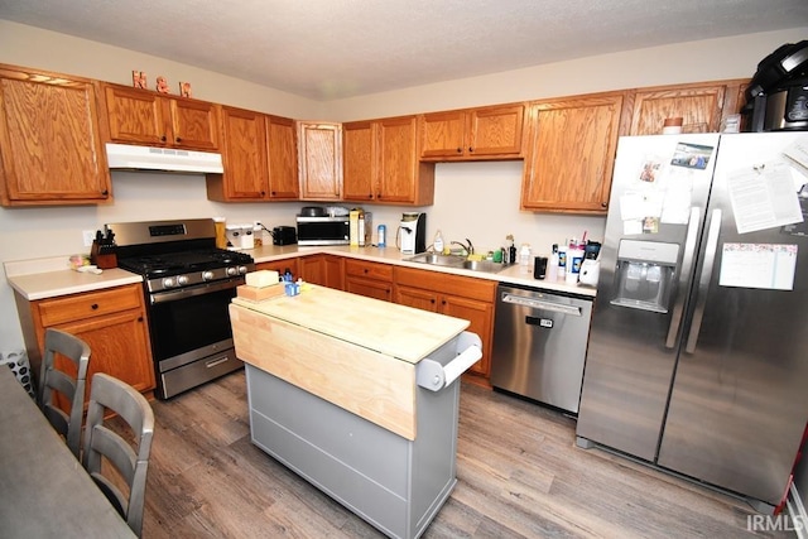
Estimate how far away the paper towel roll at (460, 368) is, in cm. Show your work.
Opposite edges: (444, 378), (481, 348)
Physical size ≈ 19.5 cm
Size in the image = √((481 − 444)² + (378 − 348)²) = 48 px
Focal length ≈ 360 px
Depth = focal length × physical size / size in the image = 360 × 19.5 / 48 = 146.2 cm
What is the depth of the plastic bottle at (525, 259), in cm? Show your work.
Opposite edges: (525, 242), (524, 271)
Physical size ≈ 25.6 cm
Size in the image = √((525 − 524)² + (271 − 242)²) = 29 px
Depth = focal length × physical size / size in the image = 360 × 25.6 / 29 = 317.8 cm
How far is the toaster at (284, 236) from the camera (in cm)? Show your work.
Opposite edges: (272, 235), (296, 235)
Physical size ≈ 27.5 cm
Size in the image = 296 − 272 = 24 px
Depth = focal length × physical size / size in the image = 360 × 27.5 / 24 = 412.5 cm
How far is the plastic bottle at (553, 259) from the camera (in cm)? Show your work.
Opposite edges: (554, 243), (551, 280)
Physical size ≈ 30.3 cm
Size in the image = √((554 − 551)² + (280 − 243)²) = 37 px
Depth = focal length × physical size / size in the image = 360 × 30.3 / 37 = 294.8 cm
